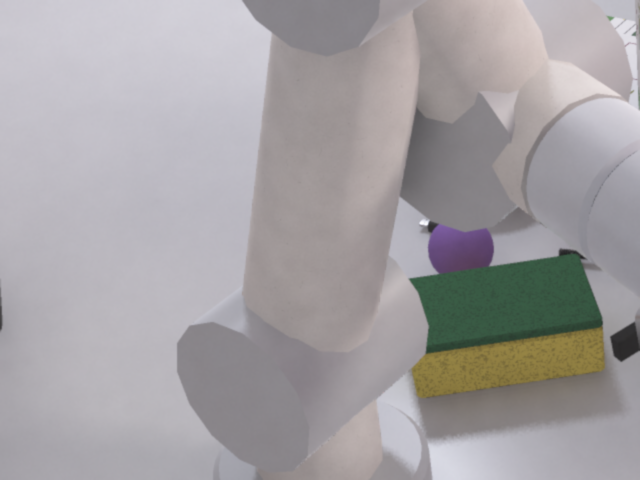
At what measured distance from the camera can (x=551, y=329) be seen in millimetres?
1098

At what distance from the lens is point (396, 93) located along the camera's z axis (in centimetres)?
83.6

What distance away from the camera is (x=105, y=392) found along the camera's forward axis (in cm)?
116.3

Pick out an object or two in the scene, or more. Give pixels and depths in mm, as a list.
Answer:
- sponge (508, 326): 1104 mm

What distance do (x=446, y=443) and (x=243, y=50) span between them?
546 millimetres

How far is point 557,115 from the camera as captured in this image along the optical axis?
2.789ft

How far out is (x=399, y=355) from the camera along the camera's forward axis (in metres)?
0.981

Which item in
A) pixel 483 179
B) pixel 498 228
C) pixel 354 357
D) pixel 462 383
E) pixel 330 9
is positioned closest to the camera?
pixel 330 9

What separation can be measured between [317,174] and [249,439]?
180mm

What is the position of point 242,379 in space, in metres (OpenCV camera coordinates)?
(-0.039, 0.071, 0.951)

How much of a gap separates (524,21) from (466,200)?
0.093 metres

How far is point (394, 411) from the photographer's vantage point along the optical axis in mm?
1056

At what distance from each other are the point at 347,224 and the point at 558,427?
0.262 m

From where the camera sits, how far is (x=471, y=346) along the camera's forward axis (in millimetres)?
1100

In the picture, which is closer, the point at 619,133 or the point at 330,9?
the point at 330,9

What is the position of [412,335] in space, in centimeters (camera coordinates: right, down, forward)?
(4.9, 5.0, 98.5)

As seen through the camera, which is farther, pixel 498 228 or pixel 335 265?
pixel 498 228

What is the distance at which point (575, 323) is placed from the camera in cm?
109.9
